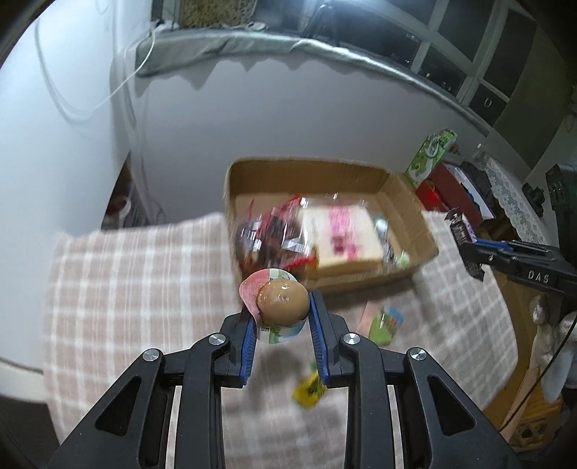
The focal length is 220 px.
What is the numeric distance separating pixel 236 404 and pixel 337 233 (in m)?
0.214

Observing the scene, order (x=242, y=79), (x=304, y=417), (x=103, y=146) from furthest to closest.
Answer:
(x=242, y=79) → (x=103, y=146) → (x=304, y=417)

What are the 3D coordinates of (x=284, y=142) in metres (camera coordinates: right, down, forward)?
(0.000, -0.314, 0.671)

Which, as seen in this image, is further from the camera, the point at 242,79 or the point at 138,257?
the point at 242,79

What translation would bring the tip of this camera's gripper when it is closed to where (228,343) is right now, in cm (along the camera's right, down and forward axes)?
(-2.0, 0.3, -5.7)

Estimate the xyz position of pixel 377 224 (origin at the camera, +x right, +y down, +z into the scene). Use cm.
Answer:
(14.1, -2.4, 31.6)

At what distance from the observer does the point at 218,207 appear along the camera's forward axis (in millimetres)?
853

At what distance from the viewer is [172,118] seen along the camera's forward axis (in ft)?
1.632

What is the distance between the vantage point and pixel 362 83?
520mm

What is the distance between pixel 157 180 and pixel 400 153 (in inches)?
37.69

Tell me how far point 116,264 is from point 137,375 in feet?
0.764

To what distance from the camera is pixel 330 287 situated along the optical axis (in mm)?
206

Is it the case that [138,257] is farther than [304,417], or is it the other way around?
[138,257]

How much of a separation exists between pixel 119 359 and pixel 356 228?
317 millimetres

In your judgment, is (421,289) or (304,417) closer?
(304,417)

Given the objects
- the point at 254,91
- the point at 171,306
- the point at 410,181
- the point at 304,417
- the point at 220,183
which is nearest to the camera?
the point at 304,417

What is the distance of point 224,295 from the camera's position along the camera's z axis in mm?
231

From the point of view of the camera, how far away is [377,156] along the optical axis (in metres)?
0.795

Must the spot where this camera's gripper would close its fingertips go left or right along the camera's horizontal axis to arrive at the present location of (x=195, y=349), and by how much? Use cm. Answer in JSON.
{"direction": "left", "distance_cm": 3.1}

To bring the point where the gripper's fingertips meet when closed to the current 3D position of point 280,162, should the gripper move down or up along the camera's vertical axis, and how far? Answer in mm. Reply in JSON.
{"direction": "up", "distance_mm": 136}

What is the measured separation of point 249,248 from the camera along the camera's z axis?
212mm

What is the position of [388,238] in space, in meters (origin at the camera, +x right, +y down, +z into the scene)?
(0.161, -0.002, 0.317)

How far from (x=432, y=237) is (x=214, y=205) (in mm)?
763

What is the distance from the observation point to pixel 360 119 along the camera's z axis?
0.635 m

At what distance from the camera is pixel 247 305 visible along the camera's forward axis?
106 mm

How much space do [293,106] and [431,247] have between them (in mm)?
534

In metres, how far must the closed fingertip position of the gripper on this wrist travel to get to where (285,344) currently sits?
0.112
